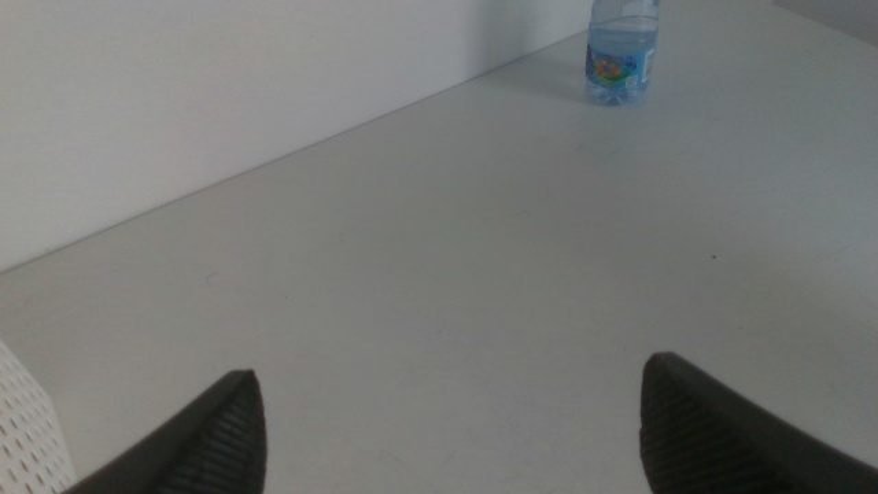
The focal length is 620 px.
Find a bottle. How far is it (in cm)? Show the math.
Pixel: (620, 52)
Endpoints: (585, 49), (653, 54)
Span in pixels = √((653 - 585)² + (54 - 49)²) = 68 px
Physical span ≈ 6.5 cm
Depth = focal length · physical span / span in pixels = 620 · 6.5 / 68 = 59.3 cm
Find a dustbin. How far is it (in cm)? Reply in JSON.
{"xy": [28, 426], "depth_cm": 39.5}
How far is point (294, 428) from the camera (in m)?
0.429
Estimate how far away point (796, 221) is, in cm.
50.6
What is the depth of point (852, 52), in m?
0.663
